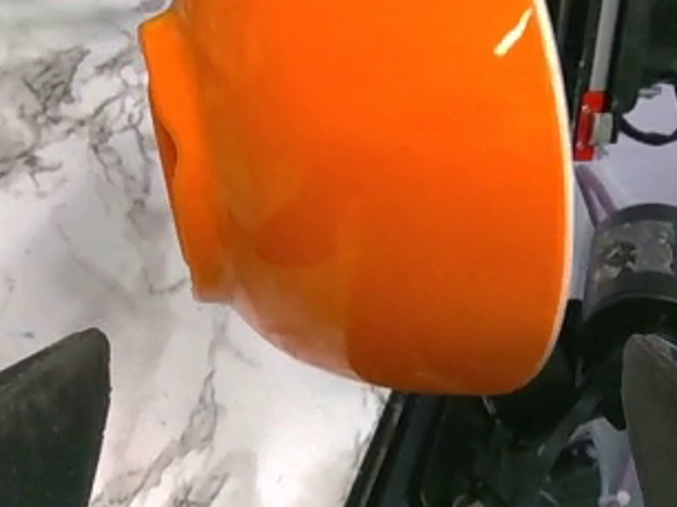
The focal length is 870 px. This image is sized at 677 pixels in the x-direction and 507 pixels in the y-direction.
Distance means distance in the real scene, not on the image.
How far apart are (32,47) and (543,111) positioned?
28.2 centimetres

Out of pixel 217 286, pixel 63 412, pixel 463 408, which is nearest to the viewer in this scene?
pixel 63 412

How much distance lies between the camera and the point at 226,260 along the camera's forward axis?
0.539 feet

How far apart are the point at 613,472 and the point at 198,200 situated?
440mm

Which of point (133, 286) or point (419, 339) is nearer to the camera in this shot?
point (419, 339)

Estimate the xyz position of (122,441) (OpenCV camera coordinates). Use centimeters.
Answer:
(-7.6, 6.7, 31.5)

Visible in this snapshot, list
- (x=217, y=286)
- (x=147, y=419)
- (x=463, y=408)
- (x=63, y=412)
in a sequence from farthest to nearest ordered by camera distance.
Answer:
(x=463, y=408) > (x=147, y=419) > (x=217, y=286) > (x=63, y=412)

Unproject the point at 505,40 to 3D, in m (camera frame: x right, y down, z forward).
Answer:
(0.025, -0.032, 0.130)

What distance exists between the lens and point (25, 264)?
1.040ft

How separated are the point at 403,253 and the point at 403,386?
0.036 metres

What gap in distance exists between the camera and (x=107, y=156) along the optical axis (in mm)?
362

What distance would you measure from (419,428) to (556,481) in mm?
113

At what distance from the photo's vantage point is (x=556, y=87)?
0.129 m

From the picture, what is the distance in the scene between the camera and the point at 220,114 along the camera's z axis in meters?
0.154

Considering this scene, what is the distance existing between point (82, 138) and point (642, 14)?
0.225 meters

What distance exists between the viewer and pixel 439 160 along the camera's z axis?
5.29 inches

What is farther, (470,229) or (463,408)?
(463,408)

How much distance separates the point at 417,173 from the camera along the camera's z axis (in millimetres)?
136

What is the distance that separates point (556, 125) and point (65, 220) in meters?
0.246

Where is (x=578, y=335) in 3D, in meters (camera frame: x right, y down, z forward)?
(0.109, 0.037, 0.387)

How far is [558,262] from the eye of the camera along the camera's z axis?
136 millimetres

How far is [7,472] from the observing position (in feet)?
0.373

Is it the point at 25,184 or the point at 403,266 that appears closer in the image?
the point at 403,266
